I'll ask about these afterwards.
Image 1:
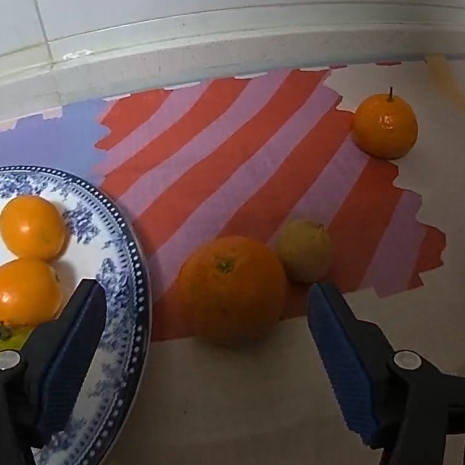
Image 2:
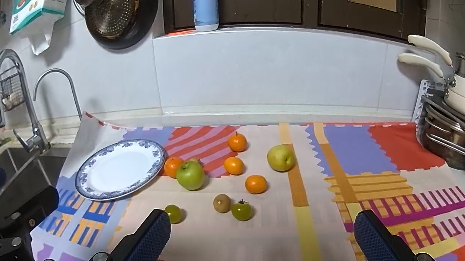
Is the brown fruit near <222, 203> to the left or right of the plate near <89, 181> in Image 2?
right

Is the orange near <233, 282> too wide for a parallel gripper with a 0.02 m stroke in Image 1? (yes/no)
yes

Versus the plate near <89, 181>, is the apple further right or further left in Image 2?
right

